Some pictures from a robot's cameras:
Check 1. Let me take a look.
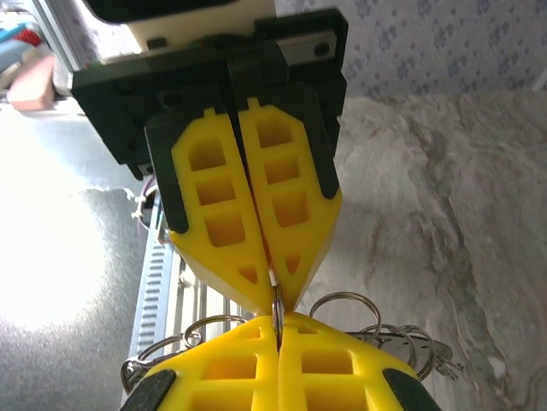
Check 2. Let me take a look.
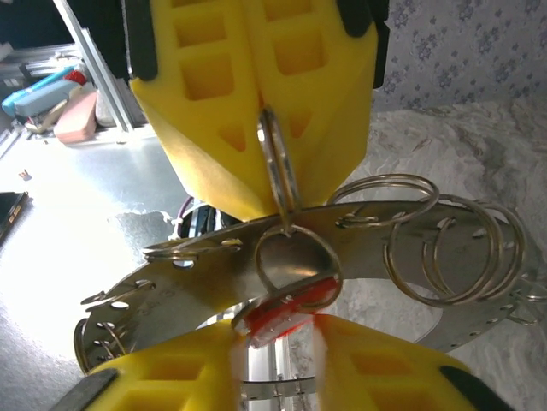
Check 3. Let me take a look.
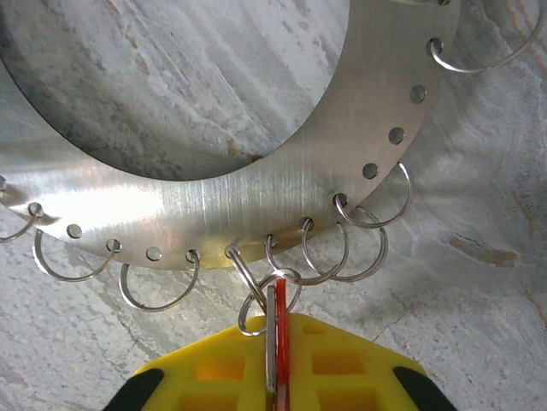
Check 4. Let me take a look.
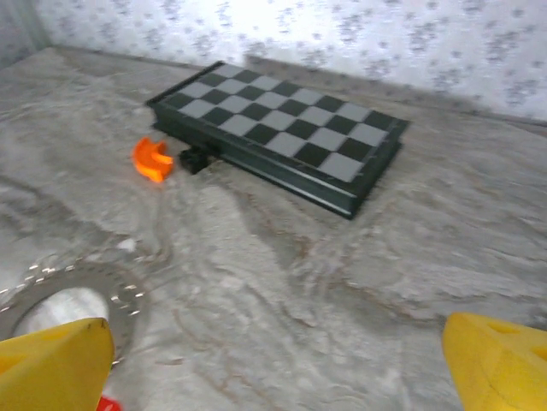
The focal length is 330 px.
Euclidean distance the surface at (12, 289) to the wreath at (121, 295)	12 centimetres
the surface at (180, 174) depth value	46 centimetres
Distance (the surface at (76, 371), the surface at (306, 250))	30 centimetres
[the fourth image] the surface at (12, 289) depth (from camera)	34 centimetres
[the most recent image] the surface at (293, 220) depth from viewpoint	40 centimetres
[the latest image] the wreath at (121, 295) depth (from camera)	34 centimetres
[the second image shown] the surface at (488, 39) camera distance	62 centimetres
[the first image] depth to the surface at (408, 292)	43 centimetres
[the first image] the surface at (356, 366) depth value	7 centimetres
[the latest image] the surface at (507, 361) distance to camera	7 centimetres
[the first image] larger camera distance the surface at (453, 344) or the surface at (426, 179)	the surface at (426, 179)
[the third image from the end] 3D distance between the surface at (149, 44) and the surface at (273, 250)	5 centimetres
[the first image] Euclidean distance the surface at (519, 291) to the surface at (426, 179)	21 centimetres
